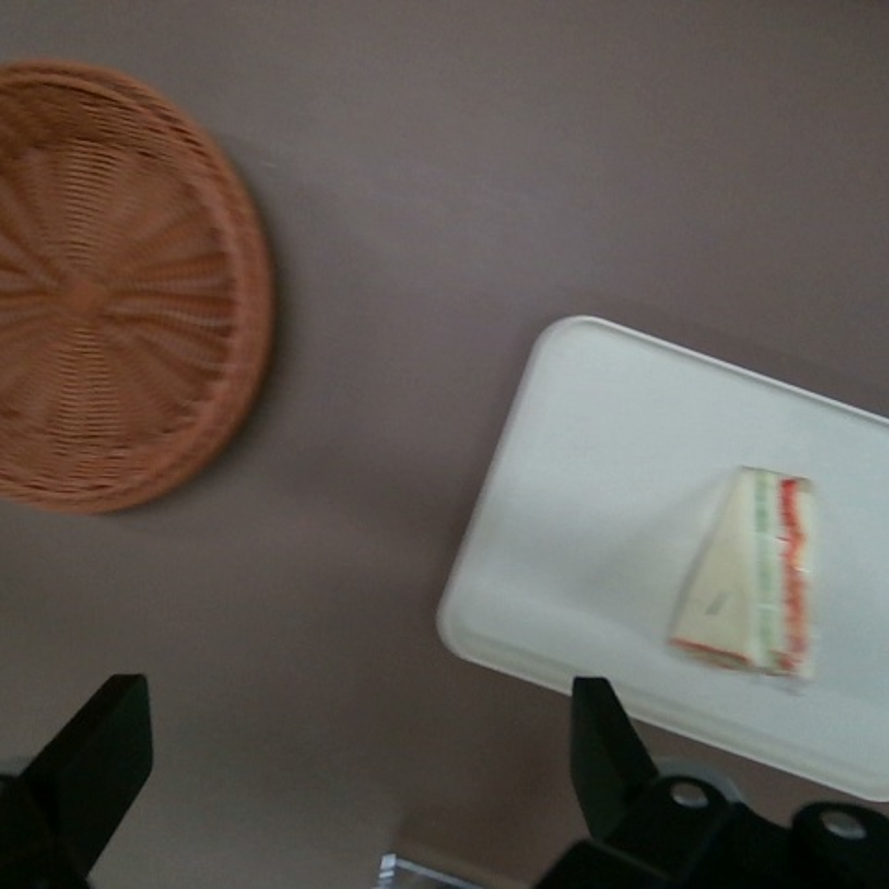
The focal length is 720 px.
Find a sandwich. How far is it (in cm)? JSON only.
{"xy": [749, 575], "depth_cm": 51.0}
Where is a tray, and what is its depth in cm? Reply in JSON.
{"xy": [599, 484], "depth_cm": 51.3}
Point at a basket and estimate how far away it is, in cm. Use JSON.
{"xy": [65, 276], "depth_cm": 51.4}
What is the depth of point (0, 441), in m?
0.521
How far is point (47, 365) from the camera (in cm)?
52.5
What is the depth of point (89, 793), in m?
0.120
